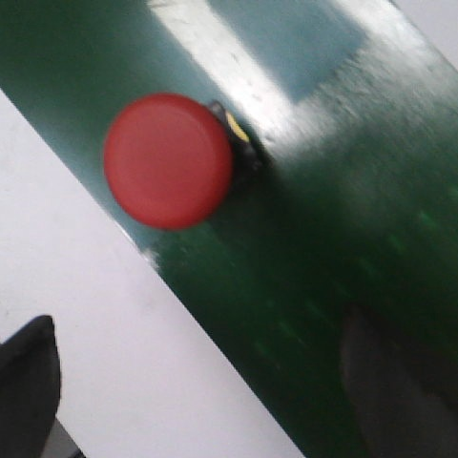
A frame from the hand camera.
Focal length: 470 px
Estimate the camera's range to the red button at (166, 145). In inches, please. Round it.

5 in

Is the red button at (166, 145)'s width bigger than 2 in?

no

